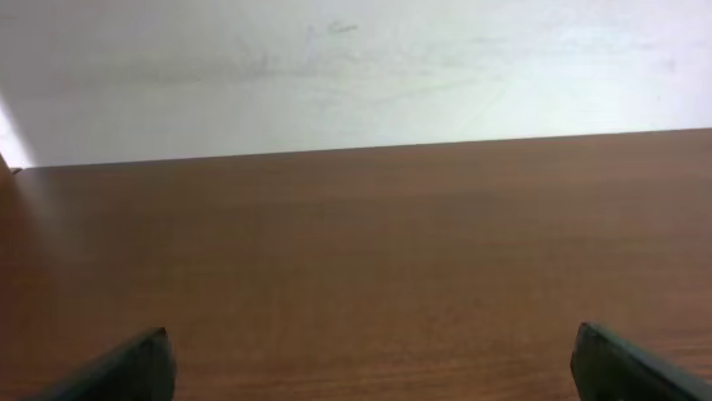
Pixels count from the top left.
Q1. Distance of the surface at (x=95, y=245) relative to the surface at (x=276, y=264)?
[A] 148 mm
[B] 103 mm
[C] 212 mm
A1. [C] 212 mm

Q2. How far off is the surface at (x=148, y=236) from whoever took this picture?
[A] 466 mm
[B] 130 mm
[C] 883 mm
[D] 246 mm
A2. [A] 466 mm

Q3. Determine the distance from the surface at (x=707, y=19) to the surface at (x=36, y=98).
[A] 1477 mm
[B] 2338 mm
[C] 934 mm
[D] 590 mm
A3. [C] 934 mm

